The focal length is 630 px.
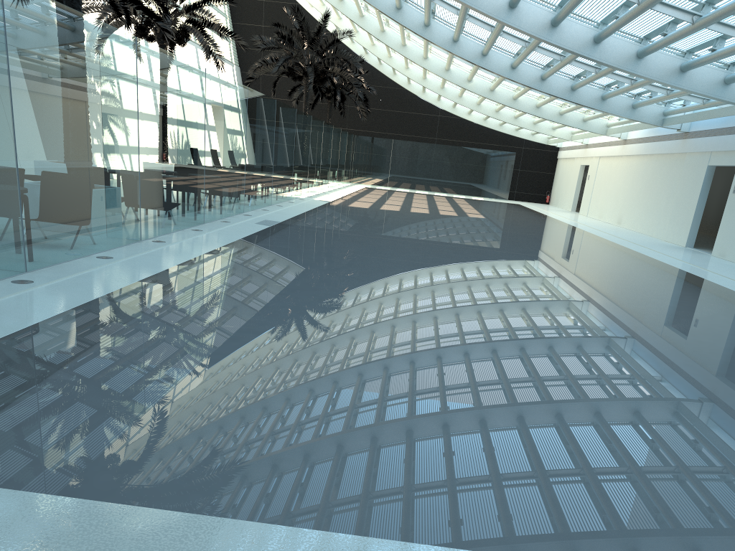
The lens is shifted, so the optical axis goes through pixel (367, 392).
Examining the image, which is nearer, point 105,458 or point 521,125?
point 105,458

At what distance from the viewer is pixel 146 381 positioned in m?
4.11

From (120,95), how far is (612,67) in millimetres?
10373

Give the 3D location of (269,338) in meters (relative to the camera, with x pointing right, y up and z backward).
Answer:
(-0.83, 0.45, -5.31)

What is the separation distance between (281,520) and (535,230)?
17.9 m

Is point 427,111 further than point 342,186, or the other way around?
point 427,111

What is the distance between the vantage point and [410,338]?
18.9 feet

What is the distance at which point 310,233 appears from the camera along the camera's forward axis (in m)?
12.5

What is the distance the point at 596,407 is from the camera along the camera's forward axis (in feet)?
14.9

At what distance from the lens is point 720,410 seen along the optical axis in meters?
4.76

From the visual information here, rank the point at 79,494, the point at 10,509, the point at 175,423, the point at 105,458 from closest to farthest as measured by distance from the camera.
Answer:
the point at 10,509 → the point at 79,494 → the point at 105,458 → the point at 175,423

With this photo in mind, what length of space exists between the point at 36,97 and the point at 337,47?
1193 inches

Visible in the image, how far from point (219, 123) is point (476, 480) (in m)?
10.9

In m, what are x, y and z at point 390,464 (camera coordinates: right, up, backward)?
(0.12, -0.39, -3.34)

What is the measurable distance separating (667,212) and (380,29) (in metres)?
12.9

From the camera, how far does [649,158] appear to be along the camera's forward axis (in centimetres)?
2204

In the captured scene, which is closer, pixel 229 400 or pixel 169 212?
pixel 229 400

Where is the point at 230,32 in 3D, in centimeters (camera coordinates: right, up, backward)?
(-423, 1111, -1934)

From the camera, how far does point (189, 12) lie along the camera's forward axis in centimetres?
1900

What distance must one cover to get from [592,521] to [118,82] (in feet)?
25.9

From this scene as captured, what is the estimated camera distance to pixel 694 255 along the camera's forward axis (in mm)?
16206

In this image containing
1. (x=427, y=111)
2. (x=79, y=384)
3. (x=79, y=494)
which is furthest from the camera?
(x=427, y=111)

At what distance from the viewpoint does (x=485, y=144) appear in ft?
121
